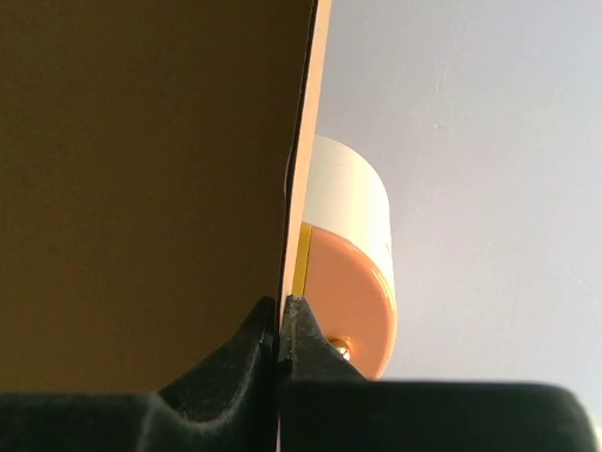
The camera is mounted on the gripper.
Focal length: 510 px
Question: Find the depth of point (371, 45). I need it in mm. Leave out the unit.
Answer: 552

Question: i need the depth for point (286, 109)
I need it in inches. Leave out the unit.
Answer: 7.6

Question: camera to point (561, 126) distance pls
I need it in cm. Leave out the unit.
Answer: 56.0

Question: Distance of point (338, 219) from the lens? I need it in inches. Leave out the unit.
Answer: 15.5

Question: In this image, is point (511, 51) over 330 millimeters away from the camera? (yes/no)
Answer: yes

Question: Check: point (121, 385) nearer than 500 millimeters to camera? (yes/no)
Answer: yes

